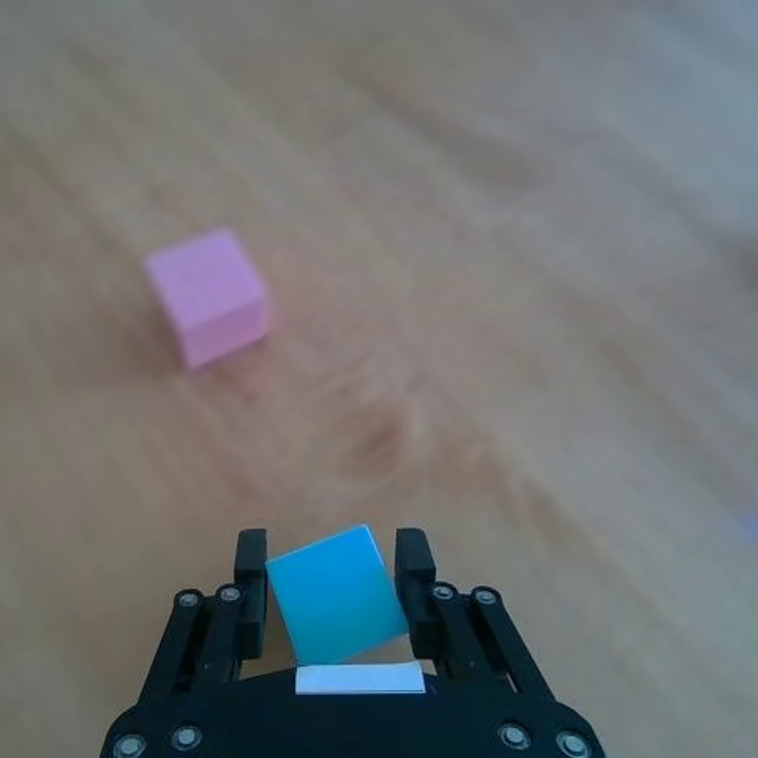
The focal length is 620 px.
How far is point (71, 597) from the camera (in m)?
0.190
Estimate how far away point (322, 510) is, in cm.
20.5
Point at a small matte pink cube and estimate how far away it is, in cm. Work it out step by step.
Pixel: (204, 277)
Edges: (190, 240), (235, 349)
Size in the image = √((235 - 190)² + (349 - 240)²) = 118 px
Physical size ≈ 4.1 cm
Depth = focal length × physical size / size in the image = 620 × 4.1 / 118 = 21.5 cm
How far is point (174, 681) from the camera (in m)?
0.118
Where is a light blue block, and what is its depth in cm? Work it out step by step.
Pixel: (330, 585)
Edges: (315, 544), (357, 653)
Size in the image = √((357 - 315)² + (653 - 544)²) = 117 px
Physical size ≈ 3.0 cm
Depth = focal length × physical size / size in the image = 620 × 3.0 / 117 = 15.9 cm
